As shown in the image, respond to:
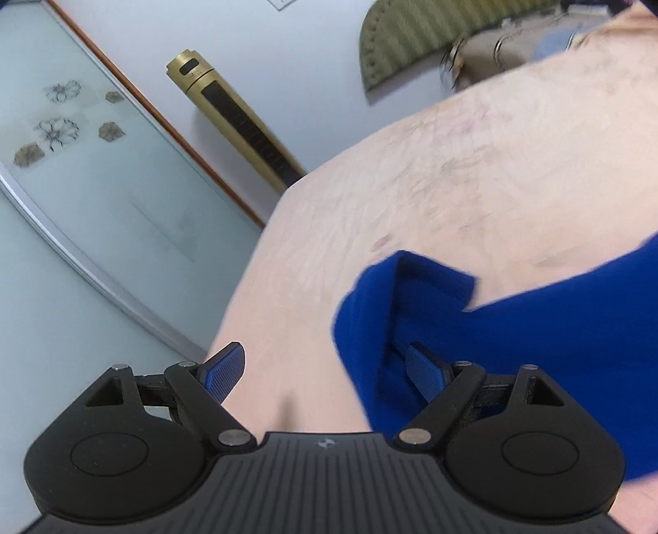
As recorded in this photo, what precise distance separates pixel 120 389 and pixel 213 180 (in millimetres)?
1308

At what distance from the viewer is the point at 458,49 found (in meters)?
0.83

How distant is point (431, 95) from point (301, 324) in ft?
3.88

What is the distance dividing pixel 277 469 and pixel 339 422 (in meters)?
0.14

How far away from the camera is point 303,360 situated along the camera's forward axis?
0.24 meters

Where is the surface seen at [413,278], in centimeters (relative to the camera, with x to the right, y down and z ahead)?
(5.0, 0.3, 16.8)

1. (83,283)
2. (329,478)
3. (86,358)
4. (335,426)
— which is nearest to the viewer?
(329,478)

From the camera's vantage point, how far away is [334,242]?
1.095ft

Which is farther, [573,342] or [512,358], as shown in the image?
[512,358]

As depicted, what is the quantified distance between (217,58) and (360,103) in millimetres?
613

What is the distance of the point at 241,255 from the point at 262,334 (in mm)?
945

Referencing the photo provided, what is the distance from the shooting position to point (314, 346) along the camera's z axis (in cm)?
24.4

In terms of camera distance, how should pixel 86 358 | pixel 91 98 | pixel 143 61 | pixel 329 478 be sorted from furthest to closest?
pixel 143 61 > pixel 91 98 > pixel 86 358 > pixel 329 478

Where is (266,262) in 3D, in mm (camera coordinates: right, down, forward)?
(-79, -14, 411)

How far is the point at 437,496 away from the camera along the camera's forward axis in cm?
4.2

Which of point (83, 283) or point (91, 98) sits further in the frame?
point (91, 98)

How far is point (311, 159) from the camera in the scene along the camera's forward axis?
4.045 feet

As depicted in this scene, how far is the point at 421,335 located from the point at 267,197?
4.154ft

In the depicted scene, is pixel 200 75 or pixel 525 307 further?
pixel 200 75

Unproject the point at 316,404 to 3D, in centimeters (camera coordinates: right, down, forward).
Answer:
(-0.6, 9.1, 20.1)

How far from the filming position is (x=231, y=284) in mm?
1064

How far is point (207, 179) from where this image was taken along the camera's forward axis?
4.018 feet

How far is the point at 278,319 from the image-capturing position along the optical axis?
300 mm
